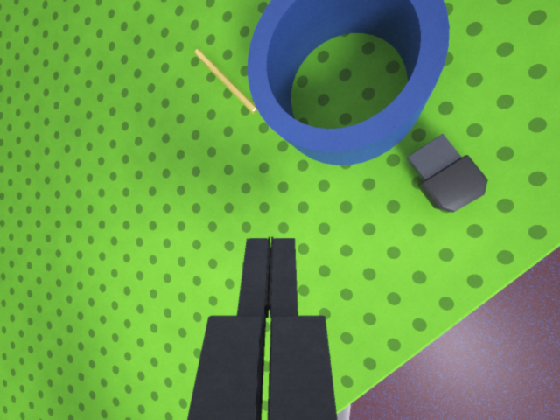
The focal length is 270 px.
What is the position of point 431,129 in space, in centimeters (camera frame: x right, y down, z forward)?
(9.3, -4.9, 16.7)

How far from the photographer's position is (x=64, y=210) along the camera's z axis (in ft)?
0.882

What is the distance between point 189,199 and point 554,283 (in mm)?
1207

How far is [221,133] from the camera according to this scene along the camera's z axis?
0.212 meters

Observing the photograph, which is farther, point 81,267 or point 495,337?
point 495,337

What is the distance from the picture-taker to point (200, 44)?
218mm

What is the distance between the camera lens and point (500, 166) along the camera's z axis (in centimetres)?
15.6

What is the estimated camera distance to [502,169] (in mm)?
155

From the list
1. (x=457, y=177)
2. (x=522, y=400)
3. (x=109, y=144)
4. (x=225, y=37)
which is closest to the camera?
(x=457, y=177)

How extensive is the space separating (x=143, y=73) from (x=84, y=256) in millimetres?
178

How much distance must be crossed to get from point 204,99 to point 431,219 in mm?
186

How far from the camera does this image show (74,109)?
26.3 centimetres

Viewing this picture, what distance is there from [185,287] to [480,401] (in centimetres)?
123.7

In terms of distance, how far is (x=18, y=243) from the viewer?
0.291 metres

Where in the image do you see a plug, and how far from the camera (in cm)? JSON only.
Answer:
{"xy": [447, 175], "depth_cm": 14.9}

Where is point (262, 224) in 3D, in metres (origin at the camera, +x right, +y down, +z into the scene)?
(-0.013, 0.011, 0.202)

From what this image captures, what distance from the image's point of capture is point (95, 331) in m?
0.257

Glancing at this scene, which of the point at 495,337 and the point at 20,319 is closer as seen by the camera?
the point at 20,319
